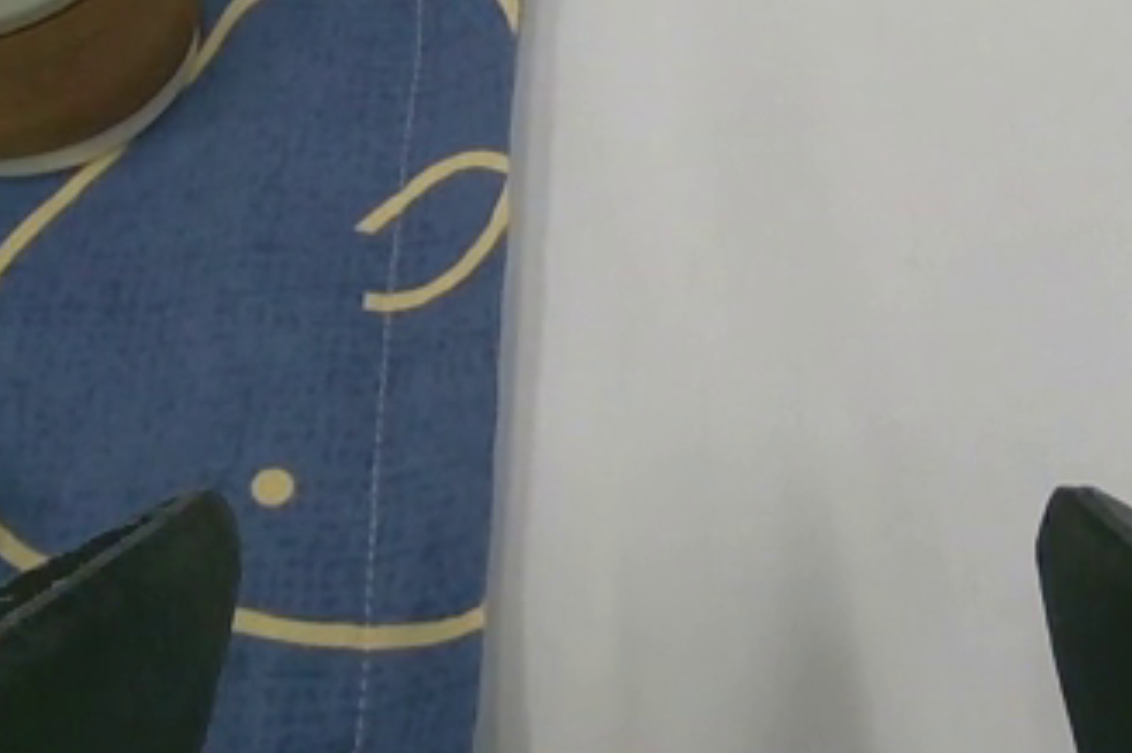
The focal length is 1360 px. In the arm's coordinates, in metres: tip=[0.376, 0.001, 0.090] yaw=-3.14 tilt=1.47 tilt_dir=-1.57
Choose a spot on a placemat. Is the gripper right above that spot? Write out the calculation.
Placemat: at (246, 305)
Where the gripper would land: (631, 730)
Error right in the picture ~ -0.071 m
Error up in the picture ~ 0.075 m
Picture right, in the arm's axes = (cos(yaw), sin(yaw)) = (cos(-3.14), sin(-3.14)) = (-1.000, -0.002)
Picture up, in the arm's axes = (-sin(yaw), cos(yaw)) = (0.002, -1.000)
Move = error right * picture right + error up * picture up = -0.071 * (-1.000, -0.002) + 0.075 * (0.002, -1.000) = (0.071, -0.075) m
Goal = tip + move = (0.376, 0.001) + (0.071, -0.075) = (0.447, -0.074) m
Distance to move = sqrt(0.071**2 + (-0.075)**2) = 0.103 m
Lined up (within 0.02 m)? 0.103 >= 0.02, so no
